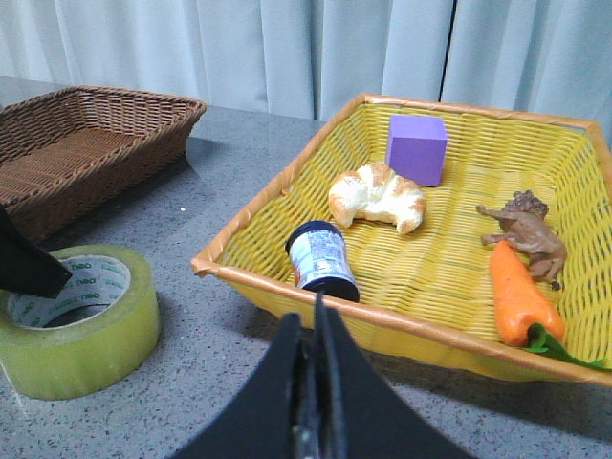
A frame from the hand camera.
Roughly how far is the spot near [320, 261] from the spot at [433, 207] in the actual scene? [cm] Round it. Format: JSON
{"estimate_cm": 21}
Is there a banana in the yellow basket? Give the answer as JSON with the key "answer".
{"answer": "no"}
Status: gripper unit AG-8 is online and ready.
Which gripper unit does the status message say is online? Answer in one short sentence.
The unit that is online is AG-8.
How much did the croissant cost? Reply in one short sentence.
The photo can't tell me what the croissant cost.
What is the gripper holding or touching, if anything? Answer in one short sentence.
The dark finger at the left reaches into a roll of pale green tape and seems to be touching it.
